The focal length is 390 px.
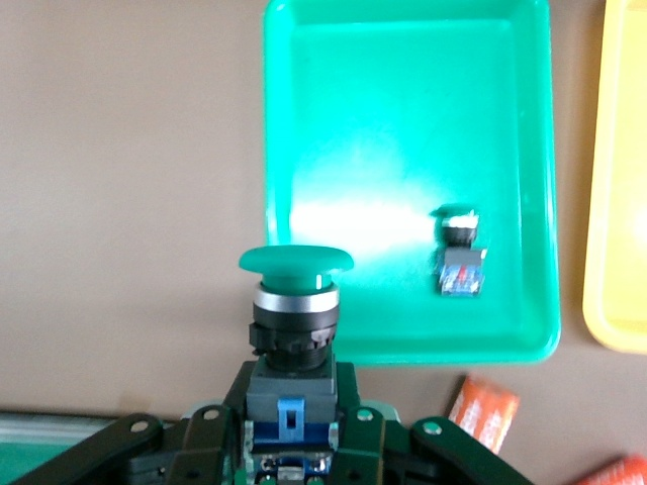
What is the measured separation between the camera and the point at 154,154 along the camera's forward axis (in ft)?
1.20

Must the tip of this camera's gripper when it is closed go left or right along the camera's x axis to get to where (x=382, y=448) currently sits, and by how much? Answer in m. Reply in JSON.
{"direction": "right", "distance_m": 0.025}

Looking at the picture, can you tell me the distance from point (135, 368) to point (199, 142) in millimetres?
218

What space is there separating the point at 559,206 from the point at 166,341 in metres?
0.38

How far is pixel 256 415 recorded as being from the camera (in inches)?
4.71

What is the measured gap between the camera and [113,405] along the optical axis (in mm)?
360

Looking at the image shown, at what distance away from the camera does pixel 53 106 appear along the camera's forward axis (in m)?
0.37

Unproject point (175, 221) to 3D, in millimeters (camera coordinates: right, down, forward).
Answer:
(-141, -21, 364)

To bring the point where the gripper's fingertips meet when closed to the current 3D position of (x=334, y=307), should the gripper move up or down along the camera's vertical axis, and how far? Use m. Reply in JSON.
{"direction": "up", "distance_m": 0.040}

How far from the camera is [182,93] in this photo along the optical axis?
36.7 centimetres

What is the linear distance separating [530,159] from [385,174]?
5.11 inches

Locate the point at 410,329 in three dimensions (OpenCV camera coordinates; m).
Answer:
(0.078, 0.078, 0.357)

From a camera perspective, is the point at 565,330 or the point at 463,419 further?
the point at 565,330

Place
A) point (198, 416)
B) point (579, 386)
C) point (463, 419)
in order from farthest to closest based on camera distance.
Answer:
point (579, 386) > point (463, 419) > point (198, 416)

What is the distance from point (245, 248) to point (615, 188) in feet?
1.13

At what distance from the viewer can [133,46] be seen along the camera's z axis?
36.9 centimetres

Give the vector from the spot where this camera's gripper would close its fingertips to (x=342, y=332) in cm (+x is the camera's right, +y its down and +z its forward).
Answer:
(2.6, 2.1, 19.4)

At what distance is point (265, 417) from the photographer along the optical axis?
119mm

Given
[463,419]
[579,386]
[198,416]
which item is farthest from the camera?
[579,386]

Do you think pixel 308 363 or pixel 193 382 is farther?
pixel 193 382

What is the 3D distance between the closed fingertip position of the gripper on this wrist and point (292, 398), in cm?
4.9

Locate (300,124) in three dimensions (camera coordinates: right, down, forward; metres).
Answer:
(-0.023, -0.111, 0.362)

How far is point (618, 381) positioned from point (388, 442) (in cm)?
35.2

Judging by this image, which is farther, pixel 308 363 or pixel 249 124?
pixel 249 124

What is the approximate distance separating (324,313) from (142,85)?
0.35 metres

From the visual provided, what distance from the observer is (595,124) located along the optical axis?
0.36 meters

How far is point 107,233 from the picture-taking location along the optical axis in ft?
1.20
